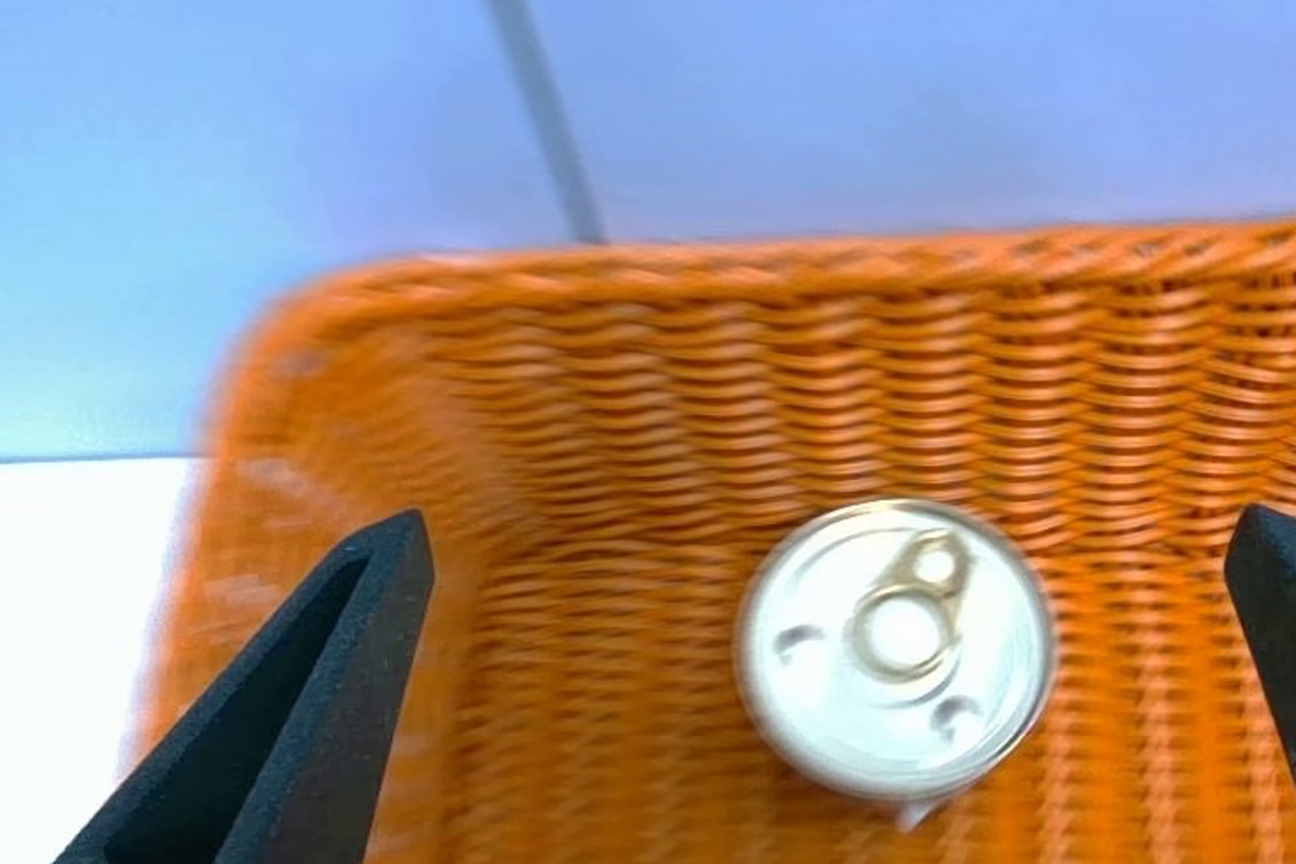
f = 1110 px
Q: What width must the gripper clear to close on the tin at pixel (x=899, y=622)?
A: Close to 70 millimetres.
